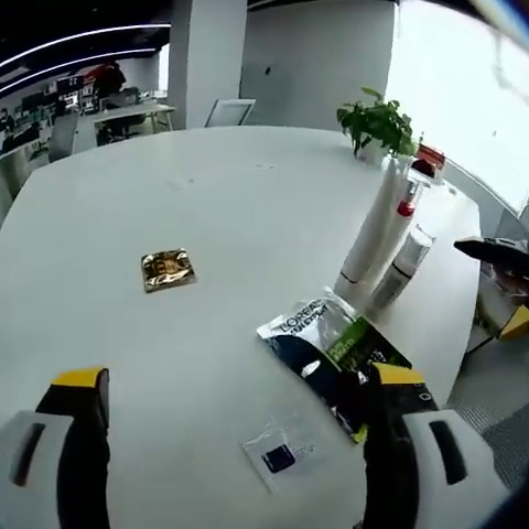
3D dist the gold sachet at [168, 269] to the potted plant at [378, 119]: 97.0 centimeters
3D dist the small bottle at [401, 268] to the black-and-green sachet pack at [332, 351]: 11.4 centimeters
the gold sachet aperture needed: 6.6 centimeters
the small bottle observed depth: 19.7 centimeters
